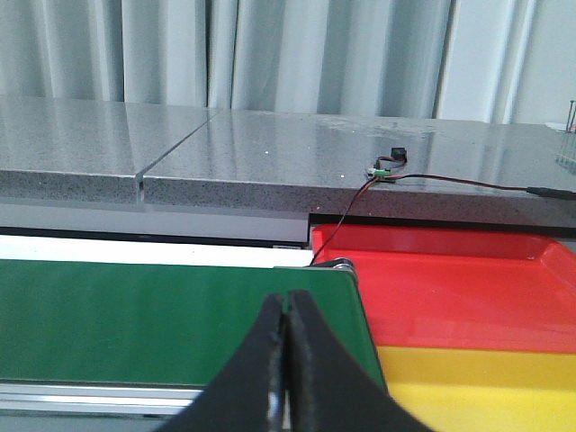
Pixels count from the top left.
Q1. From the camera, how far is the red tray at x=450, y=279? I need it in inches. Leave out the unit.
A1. 21.4

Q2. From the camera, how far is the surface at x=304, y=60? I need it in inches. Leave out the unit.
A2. 47.4

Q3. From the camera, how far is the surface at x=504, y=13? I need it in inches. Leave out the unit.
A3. 43.9

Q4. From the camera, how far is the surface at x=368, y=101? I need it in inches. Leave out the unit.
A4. 48.0

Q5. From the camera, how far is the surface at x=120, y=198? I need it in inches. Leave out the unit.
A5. 22.8

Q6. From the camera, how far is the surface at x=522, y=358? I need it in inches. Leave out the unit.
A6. 14.6

